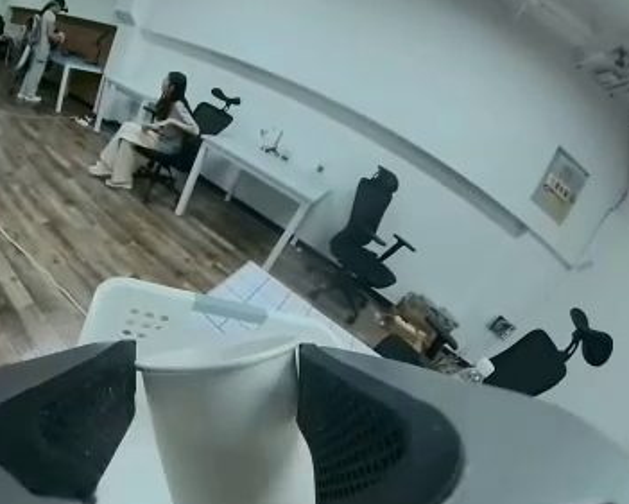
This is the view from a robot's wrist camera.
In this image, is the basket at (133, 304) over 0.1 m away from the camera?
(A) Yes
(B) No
(A) Yes
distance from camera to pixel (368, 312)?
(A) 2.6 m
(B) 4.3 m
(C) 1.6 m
(A) 2.6 m
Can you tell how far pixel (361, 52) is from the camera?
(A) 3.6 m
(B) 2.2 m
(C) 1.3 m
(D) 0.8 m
(B) 2.2 m
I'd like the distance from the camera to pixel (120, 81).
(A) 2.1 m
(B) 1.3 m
(A) 2.1 m
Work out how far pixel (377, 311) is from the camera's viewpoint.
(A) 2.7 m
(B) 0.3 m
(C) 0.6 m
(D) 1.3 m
(A) 2.7 m
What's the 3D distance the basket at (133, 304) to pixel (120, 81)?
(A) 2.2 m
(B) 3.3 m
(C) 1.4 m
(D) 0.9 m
(B) 3.3 m
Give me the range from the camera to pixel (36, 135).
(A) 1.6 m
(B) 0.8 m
(A) 1.6 m
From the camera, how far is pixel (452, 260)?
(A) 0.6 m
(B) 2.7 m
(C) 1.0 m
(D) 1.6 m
(B) 2.7 m
